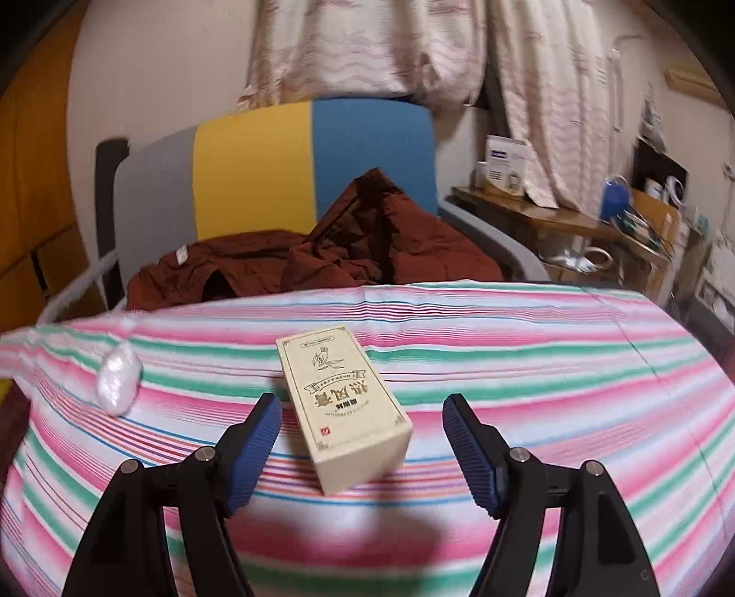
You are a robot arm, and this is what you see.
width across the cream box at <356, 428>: 0.050 m
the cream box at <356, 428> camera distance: 0.129 m
